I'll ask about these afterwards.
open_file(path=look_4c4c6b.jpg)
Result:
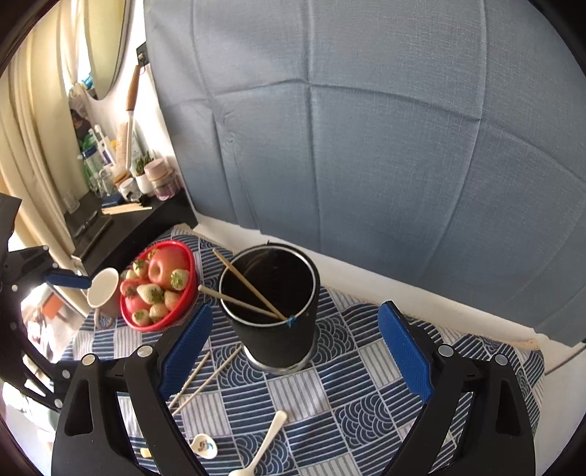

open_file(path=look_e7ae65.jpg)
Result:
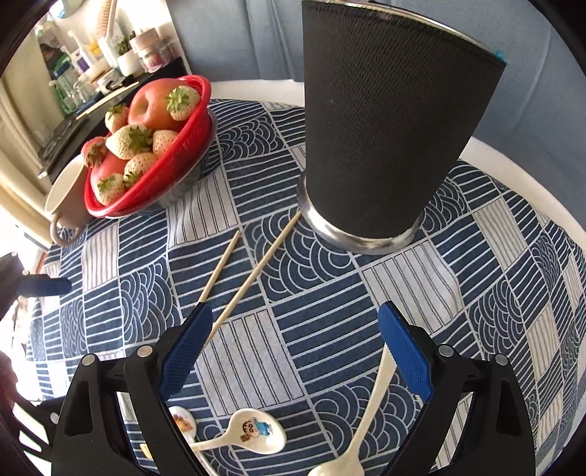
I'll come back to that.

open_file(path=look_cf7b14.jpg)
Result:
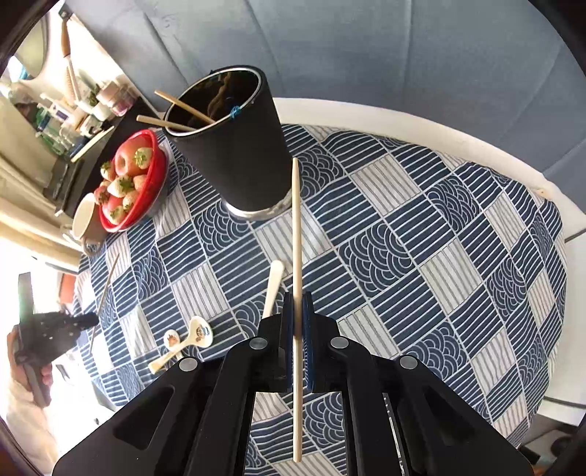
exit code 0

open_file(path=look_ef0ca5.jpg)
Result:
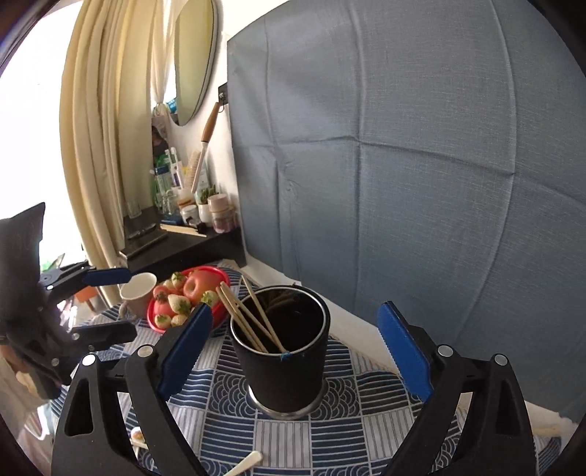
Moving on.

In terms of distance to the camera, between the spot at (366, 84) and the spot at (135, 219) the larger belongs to the spot at (135, 219).
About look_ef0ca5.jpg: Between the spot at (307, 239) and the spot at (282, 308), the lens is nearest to the spot at (282, 308).
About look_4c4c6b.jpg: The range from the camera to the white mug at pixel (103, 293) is 344 mm.
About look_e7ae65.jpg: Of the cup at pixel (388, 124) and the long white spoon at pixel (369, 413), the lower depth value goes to the cup.
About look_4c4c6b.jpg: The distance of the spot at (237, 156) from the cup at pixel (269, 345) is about 315 mm.
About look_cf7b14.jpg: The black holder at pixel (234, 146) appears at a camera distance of 172 mm.
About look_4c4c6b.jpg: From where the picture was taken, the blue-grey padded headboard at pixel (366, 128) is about 235 mm away.
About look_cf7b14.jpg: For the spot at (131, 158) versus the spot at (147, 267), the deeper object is the spot at (147, 267).
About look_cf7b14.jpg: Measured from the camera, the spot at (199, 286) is 283 mm away.
